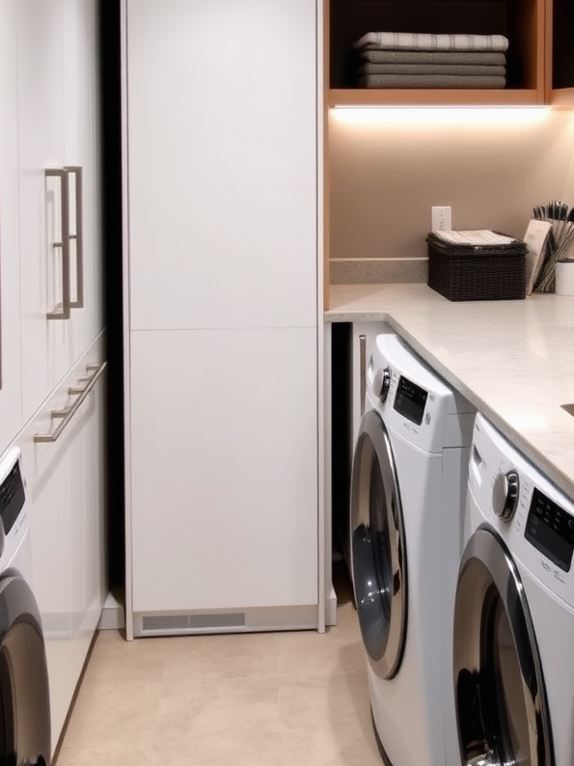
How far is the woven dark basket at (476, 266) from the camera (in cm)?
340.0
